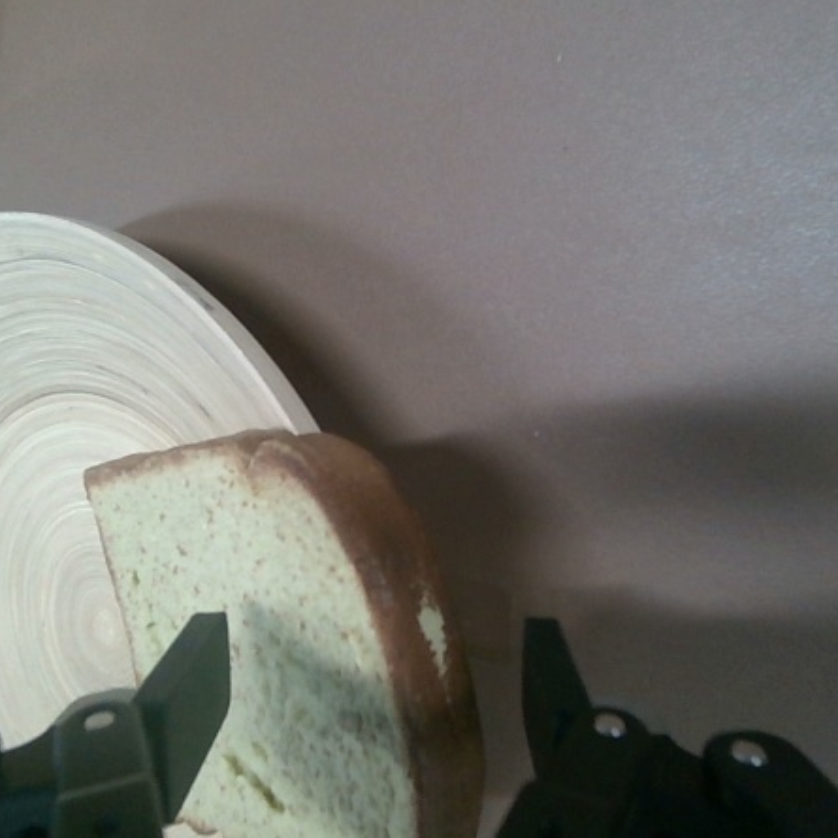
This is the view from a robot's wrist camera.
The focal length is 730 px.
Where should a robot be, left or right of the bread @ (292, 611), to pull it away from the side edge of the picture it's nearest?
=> right
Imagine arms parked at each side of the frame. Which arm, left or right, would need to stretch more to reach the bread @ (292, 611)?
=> right
